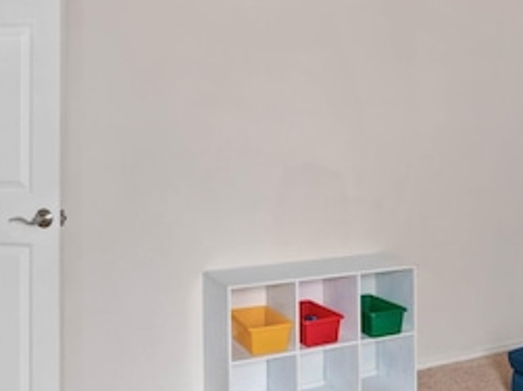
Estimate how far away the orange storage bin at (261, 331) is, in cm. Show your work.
Opposite edges: (231, 330), (292, 330)
Actual size ≈ 27.2 cm
Apparent size = 292 - 231 = 61 px
Focal length ≈ 660 px
Depth = focal length * actual size / apparent size = 660 * 27.2 / 61 = 294.3 cm
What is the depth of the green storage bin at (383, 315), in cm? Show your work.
Opposite edges: (360, 311), (407, 311)
Actual size ≈ 22.4 cm
Apparent size = 407 - 360 = 47 px
Depth = focal length * actual size / apparent size = 660 * 22.4 / 47 = 314.6 cm
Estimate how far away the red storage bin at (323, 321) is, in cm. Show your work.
Opposite edges: (310, 300), (310, 348)
Actual size ≈ 22.1 cm
Apparent size = 348 - 300 = 48 px
Depth = focal length * actual size / apparent size = 660 * 22.1 / 48 = 303.9 cm
